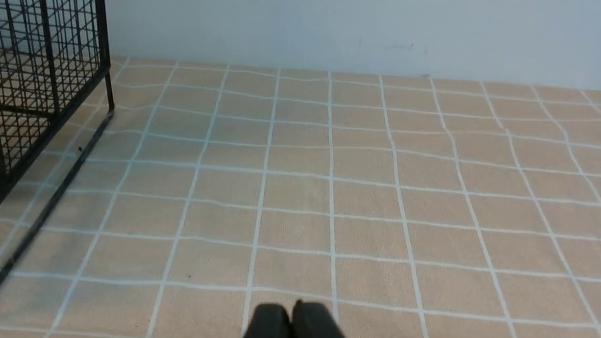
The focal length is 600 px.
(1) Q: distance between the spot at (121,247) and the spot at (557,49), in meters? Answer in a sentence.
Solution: The distance of the spot at (121,247) from the spot at (557,49) is about 0.432 meters.
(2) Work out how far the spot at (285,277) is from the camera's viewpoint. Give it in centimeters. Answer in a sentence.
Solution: From where the picture was taken, the spot at (285,277) is about 35.1 centimeters away.
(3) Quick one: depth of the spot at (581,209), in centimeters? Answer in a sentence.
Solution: Along the camera's viewing axis, the spot at (581,209) is 43.6 centimeters out.
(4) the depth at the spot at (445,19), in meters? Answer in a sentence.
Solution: The spot at (445,19) has a depth from the camera of 0.558 meters.
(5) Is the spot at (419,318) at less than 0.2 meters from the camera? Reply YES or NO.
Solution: NO
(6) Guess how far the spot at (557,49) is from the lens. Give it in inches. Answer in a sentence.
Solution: The z-distance from the camera to the spot at (557,49) is 22.5 inches.
